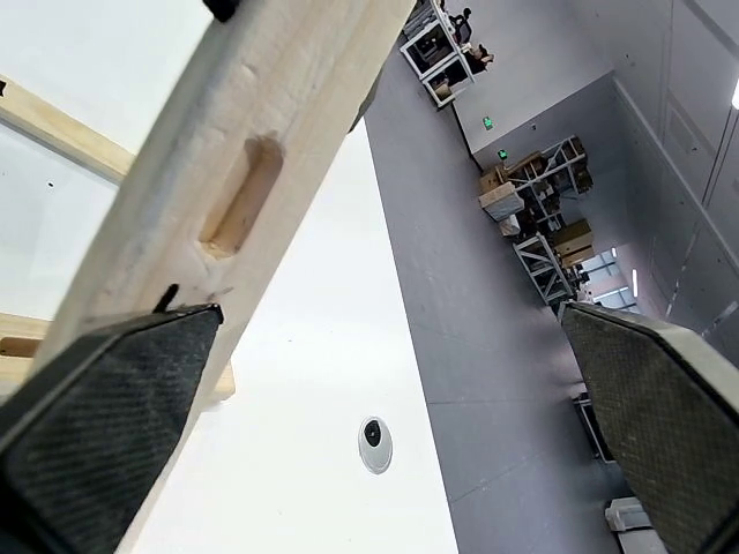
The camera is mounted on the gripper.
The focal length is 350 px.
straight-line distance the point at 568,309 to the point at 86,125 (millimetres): 361
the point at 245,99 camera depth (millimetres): 85
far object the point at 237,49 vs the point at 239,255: point at 239,255
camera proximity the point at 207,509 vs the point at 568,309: point at 568,309
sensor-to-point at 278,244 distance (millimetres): 117
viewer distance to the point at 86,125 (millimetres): 273
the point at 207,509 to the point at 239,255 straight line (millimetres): 217
